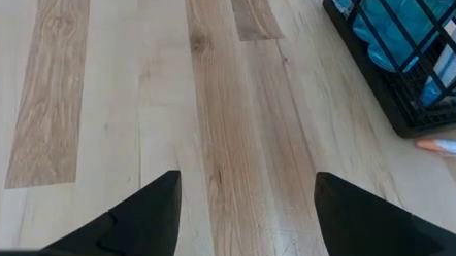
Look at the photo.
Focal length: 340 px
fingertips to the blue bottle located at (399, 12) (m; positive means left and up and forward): (-0.117, +0.049, +0.149)
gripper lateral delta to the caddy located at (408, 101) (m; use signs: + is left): -0.133
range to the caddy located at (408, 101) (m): 0.249
